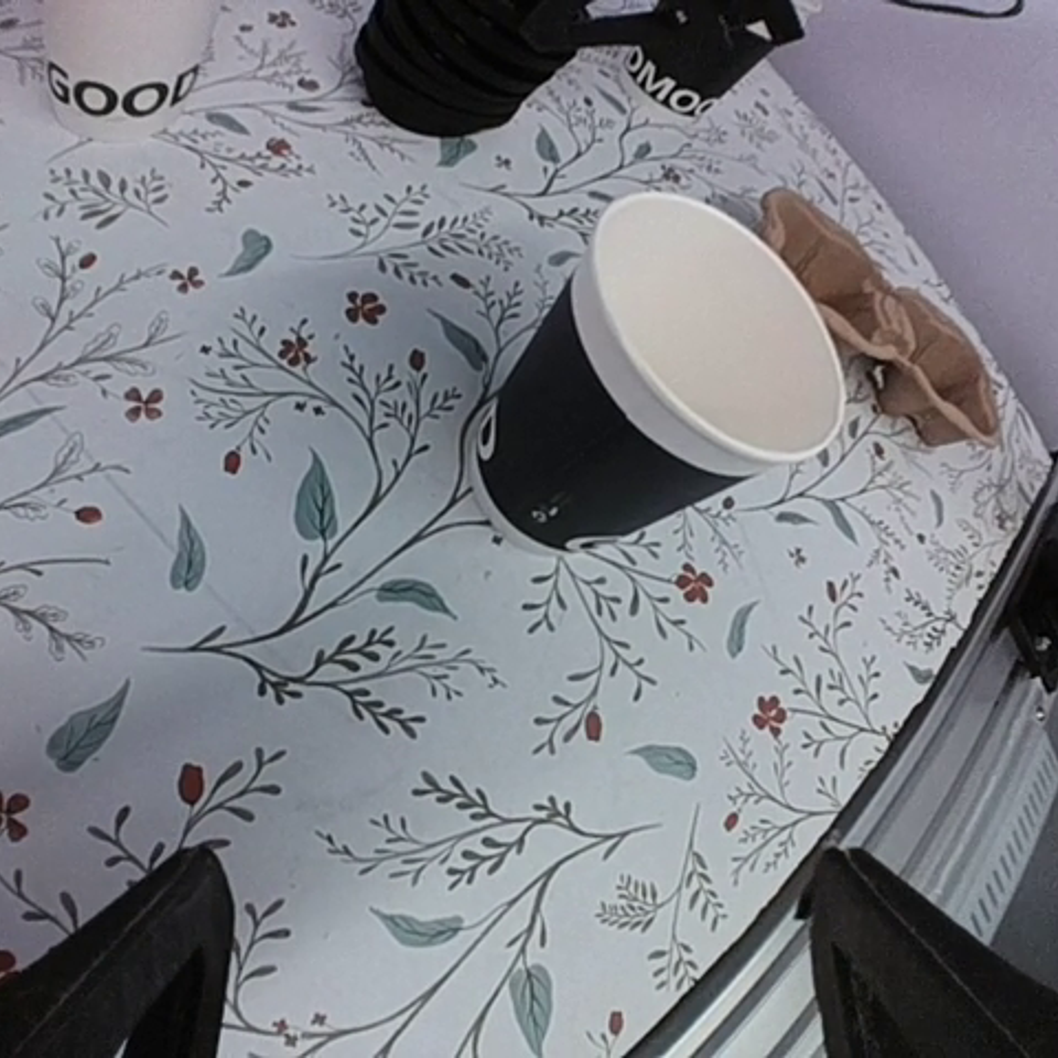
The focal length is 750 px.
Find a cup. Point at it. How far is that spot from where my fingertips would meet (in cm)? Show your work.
Where the fingertips would meet: at (520, 898), depth ≈ 9.4 cm
Cup: at (585, 439), depth ≈ 19.8 cm
Ahead = object depth - fingertip depth = 19.8 - 9.4 = 10.4 cm
Right of the fingertips ≈ 1.7 cm
Down from the fingertips ≈ -7.3 cm
Total distance = sqrt(ahead^2 + right^2 + down^2) = sqrt(10.4^2 + 1.7^2 + (-7.3)^2) = 12.8 cm
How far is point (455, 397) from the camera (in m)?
0.278
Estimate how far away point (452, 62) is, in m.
0.286
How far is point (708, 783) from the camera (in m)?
0.262
